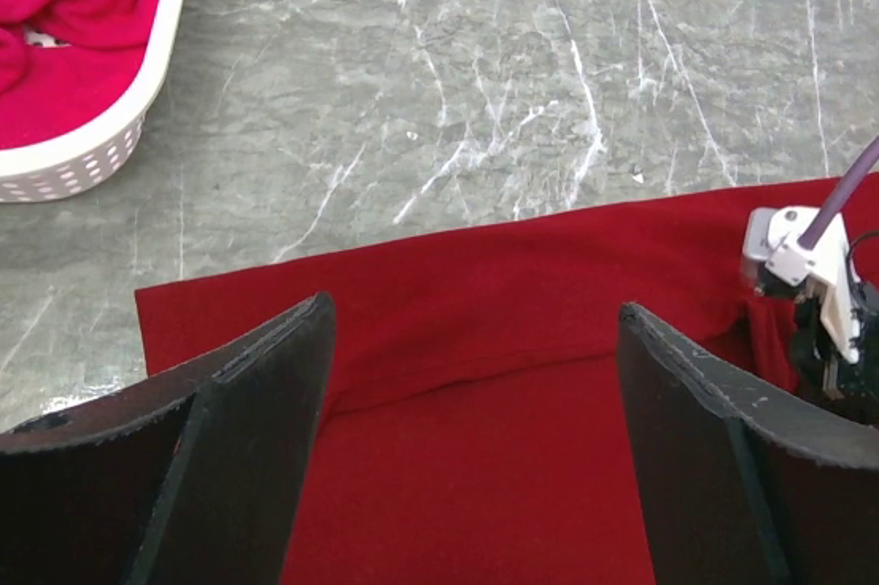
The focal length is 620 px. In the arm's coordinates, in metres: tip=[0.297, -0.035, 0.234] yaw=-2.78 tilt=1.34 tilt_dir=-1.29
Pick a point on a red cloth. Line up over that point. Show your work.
Red cloth: pixel (471, 490)
Where the gripper would land: (346, 435)
Gap right in the image ≈ 0.072 m
Gap up in the image ≈ -0.025 m
Image right, in the arm's axes = (cos(yaw), sin(yaw)) = (cos(-2.78), sin(-2.78)) = (-0.935, -0.354)
Image up, in the arm's axes = (-sin(yaw), cos(yaw)) = (0.354, -0.935)
Move = gap right · image right + gap up · image up = 0.072 · (-0.935, -0.354) + (-0.025) · (0.354, -0.935) = (-0.076, -0.002) m
New position = tip + move = (0.297, -0.035) + (-0.076, -0.002) = (0.221, -0.037) m
Distance to move = √((-0.076)² + (-0.002)²) = 0.076 m
Lined up already (within 0.02 m)? 0.076 ≥ 0.02, so no
